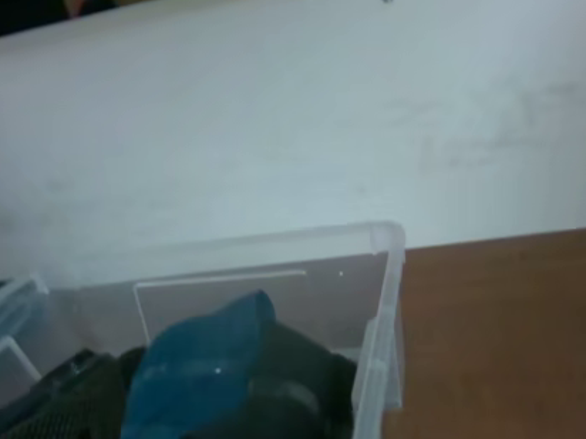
[INFO] fingertip-to-blue garment seen at (199, 370) lateral offset: Left by 11.5 centimetres
